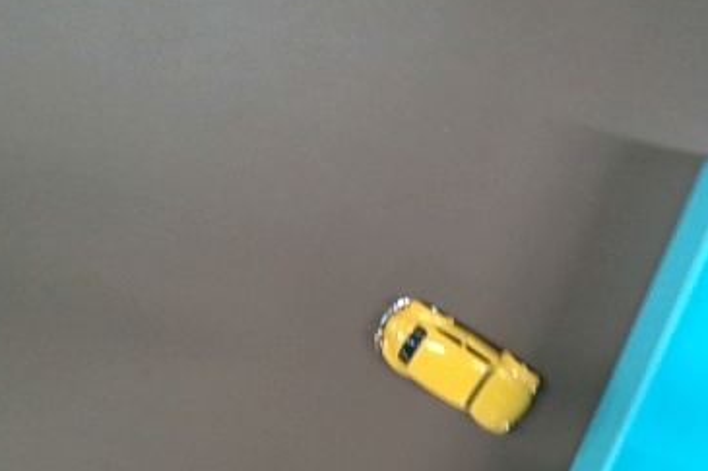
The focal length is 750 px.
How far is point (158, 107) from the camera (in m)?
0.474
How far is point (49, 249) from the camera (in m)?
0.495
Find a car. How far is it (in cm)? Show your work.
Pixel: (458, 369)
Endpoints: (383, 318), (528, 411)
Size in pixels = sqrt((528 - 383)^2 + (411 - 318)^2) = 172 px
Real size ≈ 10.9 cm
Distance from the camera = focal length * real size / size in pixels = 750 * 10.9 / 172 = 47.5 cm
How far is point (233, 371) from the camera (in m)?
0.506
